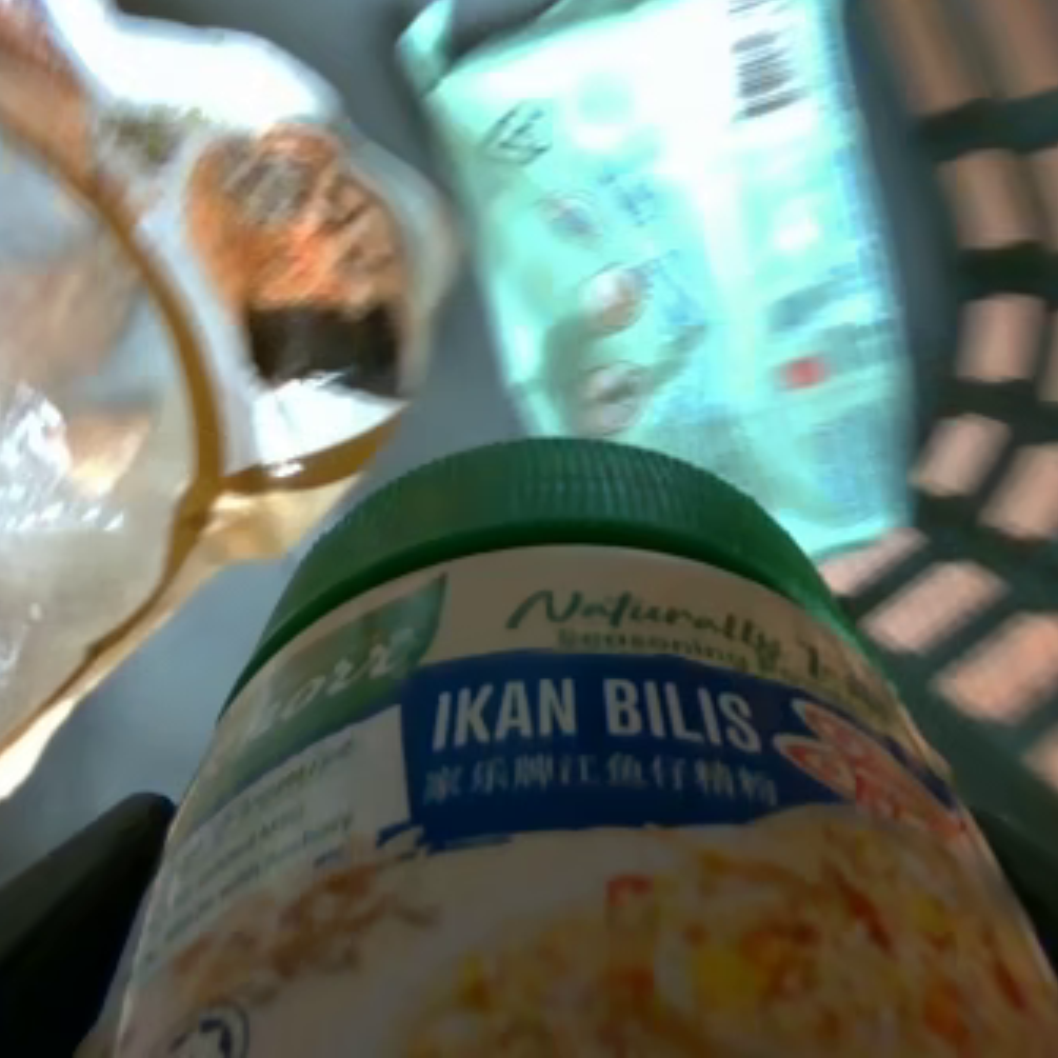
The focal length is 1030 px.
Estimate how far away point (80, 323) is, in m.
0.141
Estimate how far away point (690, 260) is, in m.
0.183
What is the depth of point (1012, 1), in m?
0.159
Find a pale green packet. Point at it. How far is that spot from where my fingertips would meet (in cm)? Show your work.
Where the fingertips would meet: pixel (545, 854), depth ≈ 9.5 cm
Pale green packet: pixel (649, 124), depth ≈ 17.7 cm
Ahead = object depth - fingertip depth = 17.7 - 9.5 = 8.2 cm
Right of the fingertips ≈ 1.7 cm
Down from the fingertips ≈ -9.7 cm
Distance = √(ahead² + right² + down²) = √(8.2² + 1.7² + (-9.7)²) = 12.8 cm
